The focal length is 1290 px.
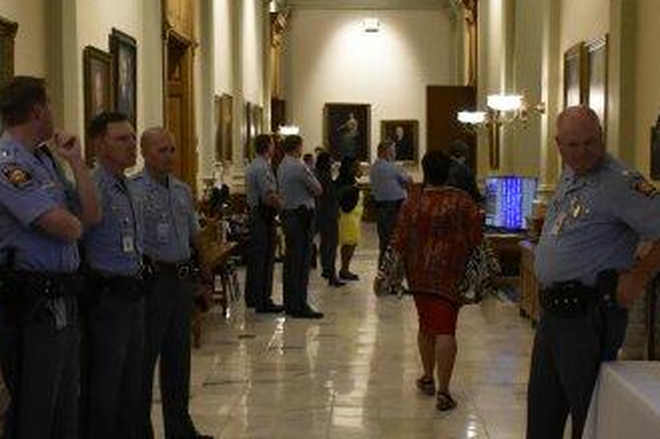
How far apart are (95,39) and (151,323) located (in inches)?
176

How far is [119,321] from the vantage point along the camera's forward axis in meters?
5.28

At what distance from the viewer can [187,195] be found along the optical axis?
621 cm

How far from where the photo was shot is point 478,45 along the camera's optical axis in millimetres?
21105

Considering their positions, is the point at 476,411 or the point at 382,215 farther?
the point at 382,215

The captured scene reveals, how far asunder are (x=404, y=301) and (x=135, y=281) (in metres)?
7.81

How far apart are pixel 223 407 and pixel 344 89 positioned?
20.1 m

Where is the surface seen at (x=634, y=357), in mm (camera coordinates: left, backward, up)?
(-1575, -6581, -714)

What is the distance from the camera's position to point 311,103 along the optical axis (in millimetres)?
27401

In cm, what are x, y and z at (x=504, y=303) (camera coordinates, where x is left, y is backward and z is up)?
(-179, -1313, -86)

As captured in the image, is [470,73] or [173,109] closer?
[173,109]

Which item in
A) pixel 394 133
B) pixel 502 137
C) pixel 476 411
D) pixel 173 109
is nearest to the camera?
pixel 476 411

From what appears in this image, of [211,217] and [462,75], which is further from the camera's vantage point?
[462,75]

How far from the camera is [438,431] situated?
6.92 metres

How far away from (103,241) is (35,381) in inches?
31.8

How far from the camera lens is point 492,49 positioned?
61.9ft

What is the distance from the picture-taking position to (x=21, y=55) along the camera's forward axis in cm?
836

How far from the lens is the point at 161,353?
6.38m

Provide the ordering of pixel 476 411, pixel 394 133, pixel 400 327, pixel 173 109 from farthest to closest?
pixel 394 133 > pixel 173 109 > pixel 400 327 > pixel 476 411

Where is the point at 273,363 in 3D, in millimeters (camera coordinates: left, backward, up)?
(403, -9236, -1039)

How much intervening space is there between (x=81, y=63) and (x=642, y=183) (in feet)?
17.6

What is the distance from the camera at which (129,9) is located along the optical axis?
11.5 meters

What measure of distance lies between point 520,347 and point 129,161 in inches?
208
